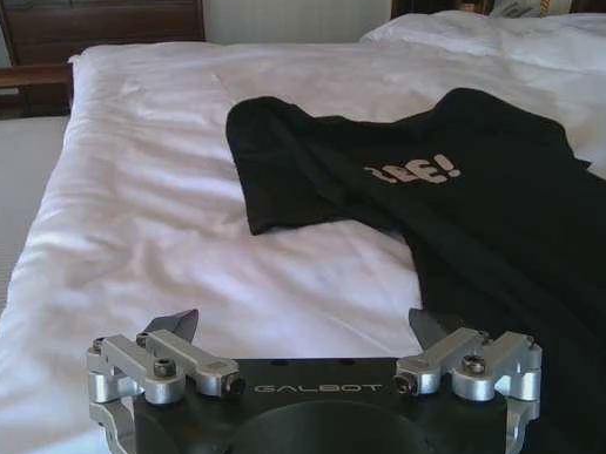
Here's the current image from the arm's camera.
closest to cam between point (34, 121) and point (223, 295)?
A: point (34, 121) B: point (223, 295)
B
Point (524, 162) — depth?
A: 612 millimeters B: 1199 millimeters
A
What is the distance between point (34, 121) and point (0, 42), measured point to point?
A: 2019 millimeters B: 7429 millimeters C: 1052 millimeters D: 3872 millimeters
A
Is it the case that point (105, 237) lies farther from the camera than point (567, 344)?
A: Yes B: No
A
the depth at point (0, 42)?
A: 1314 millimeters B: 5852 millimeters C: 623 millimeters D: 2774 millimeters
D
